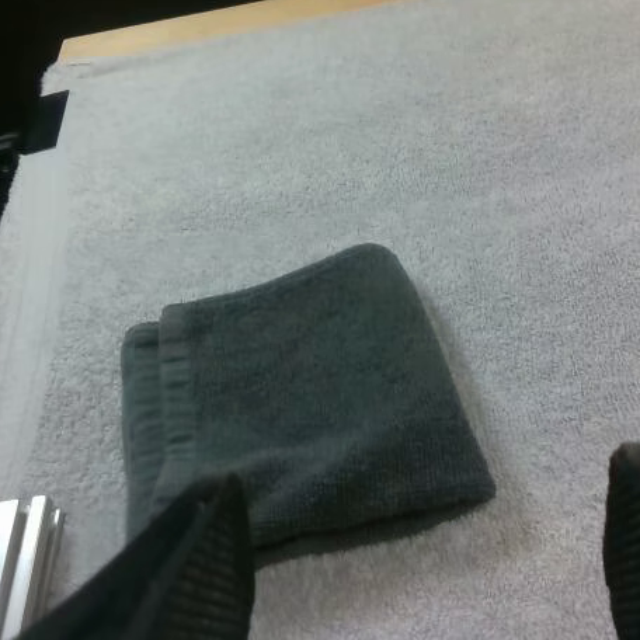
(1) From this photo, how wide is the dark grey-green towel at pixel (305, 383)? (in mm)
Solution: 132 mm
